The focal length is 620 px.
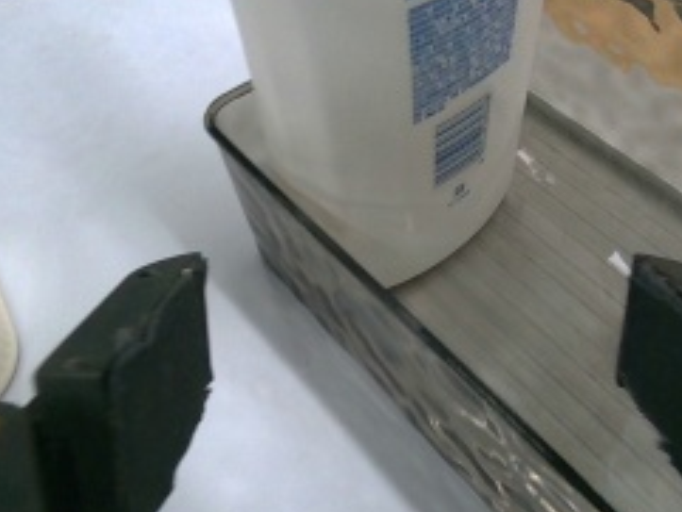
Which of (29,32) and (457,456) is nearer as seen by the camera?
(457,456)

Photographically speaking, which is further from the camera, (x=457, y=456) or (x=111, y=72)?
(x=111, y=72)

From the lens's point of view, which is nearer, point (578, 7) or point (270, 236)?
point (270, 236)

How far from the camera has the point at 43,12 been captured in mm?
361

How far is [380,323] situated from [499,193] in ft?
0.33

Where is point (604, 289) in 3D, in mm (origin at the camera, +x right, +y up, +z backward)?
(100, -13, -229)

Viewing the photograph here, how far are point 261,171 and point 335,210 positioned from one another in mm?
26

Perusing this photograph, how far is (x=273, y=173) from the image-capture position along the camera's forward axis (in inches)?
7.41

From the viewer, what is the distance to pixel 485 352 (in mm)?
221

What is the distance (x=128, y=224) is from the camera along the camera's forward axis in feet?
0.88

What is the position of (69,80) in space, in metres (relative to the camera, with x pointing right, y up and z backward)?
(-0.142, 0.092, -0.326)

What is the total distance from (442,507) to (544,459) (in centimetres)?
7.9

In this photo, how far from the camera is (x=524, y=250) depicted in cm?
24.2

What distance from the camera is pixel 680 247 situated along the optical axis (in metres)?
0.24

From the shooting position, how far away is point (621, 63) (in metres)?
0.24

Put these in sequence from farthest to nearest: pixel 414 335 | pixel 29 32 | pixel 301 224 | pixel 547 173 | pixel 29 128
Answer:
pixel 29 32 > pixel 29 128 > pixel 547 173 > pixel 301 224 > pixel 414 335

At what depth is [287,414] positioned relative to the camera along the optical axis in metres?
0.22

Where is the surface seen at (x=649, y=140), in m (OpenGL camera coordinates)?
(0.128, 0.048, -0.250)

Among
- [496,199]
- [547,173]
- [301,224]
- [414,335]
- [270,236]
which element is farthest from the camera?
[547,173]

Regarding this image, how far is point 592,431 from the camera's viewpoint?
0.20 meters

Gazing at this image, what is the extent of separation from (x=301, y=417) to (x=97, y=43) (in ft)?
0.80

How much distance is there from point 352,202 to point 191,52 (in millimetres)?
191

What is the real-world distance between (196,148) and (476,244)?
138 mm
